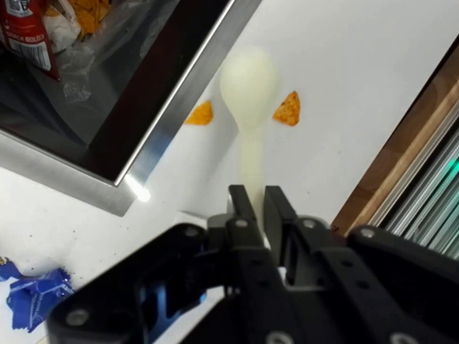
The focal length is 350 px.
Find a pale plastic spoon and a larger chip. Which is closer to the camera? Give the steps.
Pale plastic spoon: at (250, 86), depth ≈ 19.8 cm
Larger chip: at (288, 110), depth ≈ 26.6 cm
Compare the depths: 19.8 < 26.6
Answer: pale plastic spoon
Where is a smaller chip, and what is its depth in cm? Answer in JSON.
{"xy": [200, 113], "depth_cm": 23.1}
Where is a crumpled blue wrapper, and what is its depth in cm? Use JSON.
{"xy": [38, 291], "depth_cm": 21.6}
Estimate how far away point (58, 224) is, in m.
0.212
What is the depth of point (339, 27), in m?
0.263
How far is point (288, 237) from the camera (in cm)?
13.5
